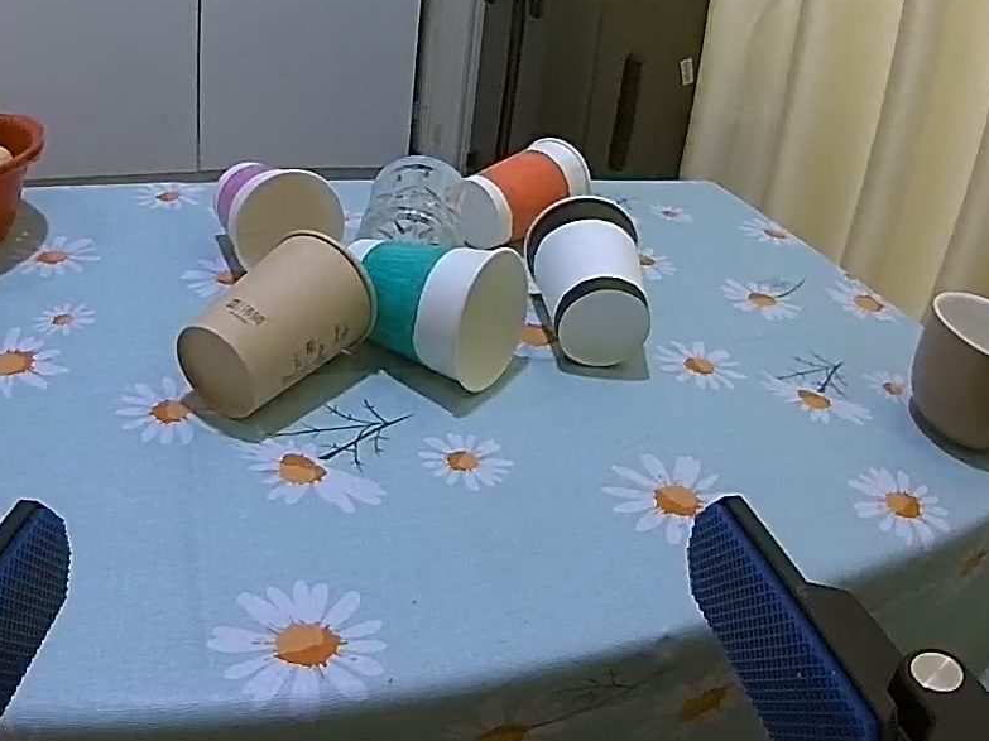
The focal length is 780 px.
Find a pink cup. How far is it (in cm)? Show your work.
Position in the image: (281, 206)
Opposite edges: (221, 225), (329, 187)
Size in pixels = √((329 - 221)² + (225 - 187)²) = 114 px
Physical size ≈ 7.3 cm
Distance from the camera = focal length × physical size / size in pixels = 780 × 7.3 / 114 = 49.9 cm
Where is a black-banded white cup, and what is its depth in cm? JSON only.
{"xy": [584, 278], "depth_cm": 42.5}
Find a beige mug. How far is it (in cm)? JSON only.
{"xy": [985, 366], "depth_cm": 33.7}
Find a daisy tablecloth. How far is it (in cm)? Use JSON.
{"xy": [382, 559], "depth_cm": 29.7}
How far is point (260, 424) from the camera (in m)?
0.369
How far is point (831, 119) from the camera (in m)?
1.119
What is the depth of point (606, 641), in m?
0.262
